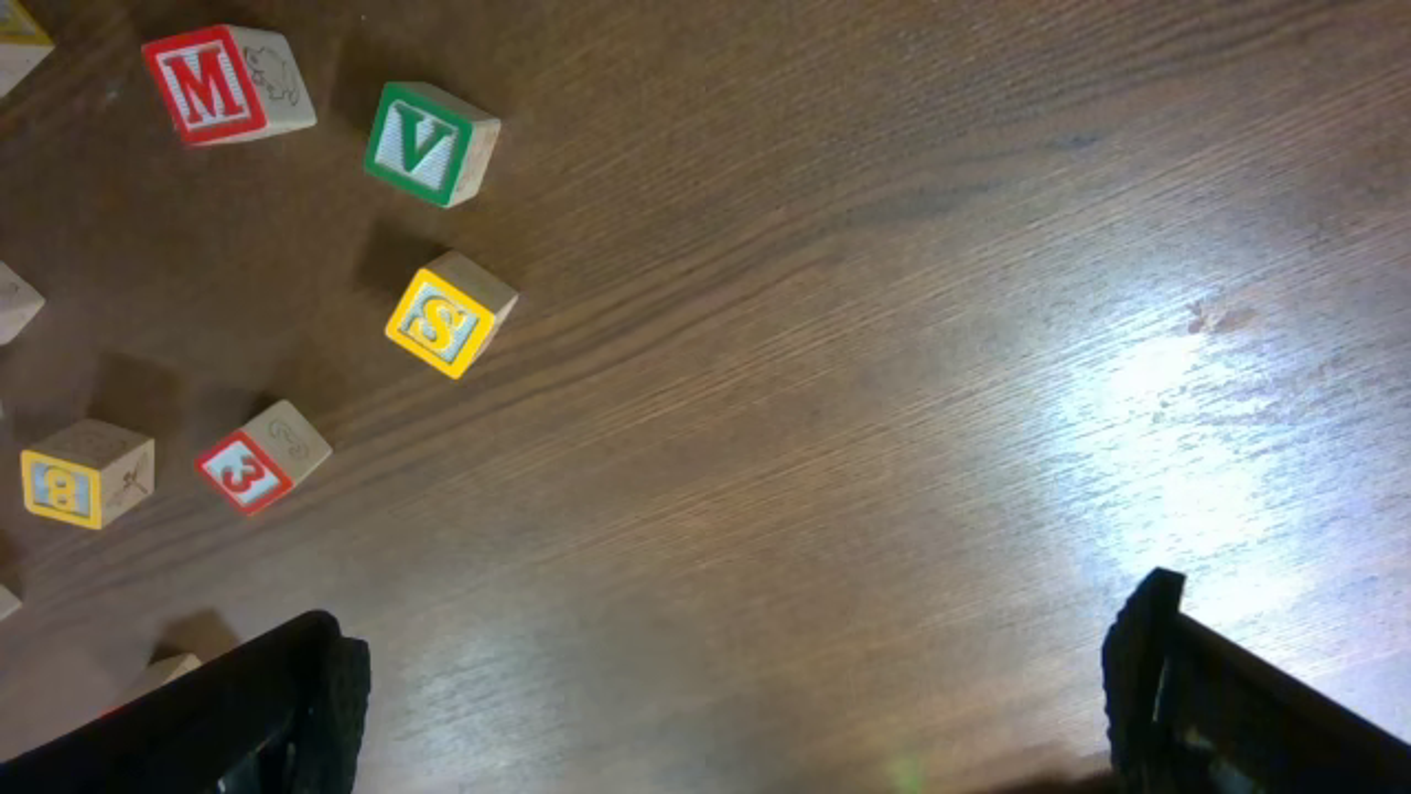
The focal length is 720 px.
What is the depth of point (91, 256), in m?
0.28
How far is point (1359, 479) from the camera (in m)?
0.30
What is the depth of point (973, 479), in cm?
30.3
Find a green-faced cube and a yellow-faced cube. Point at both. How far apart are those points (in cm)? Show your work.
Green-faced cube: at (433, 133), depth ≈ 22.5 cm
Yellow-faced cube: at (457, 301), depth ≈ 24.7 cm
Offset in the image plane ≈ 5.0 cm
Depth offset = 24.7 - 22.5 = 2.2 cm
Distance = sqrt(offset in the image plane^2 + depth offset^2) = sqrt(5.0^2 + 2.2^2) = 5.5 cm
